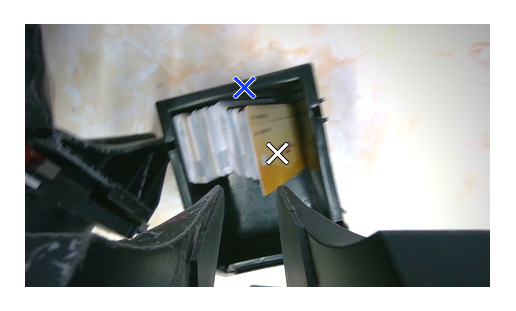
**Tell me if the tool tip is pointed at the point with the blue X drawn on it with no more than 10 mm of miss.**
no

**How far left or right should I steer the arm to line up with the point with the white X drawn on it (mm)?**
right: 21 mm

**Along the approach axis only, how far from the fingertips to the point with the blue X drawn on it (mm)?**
69 mm

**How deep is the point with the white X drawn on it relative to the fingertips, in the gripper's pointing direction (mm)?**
51 mm

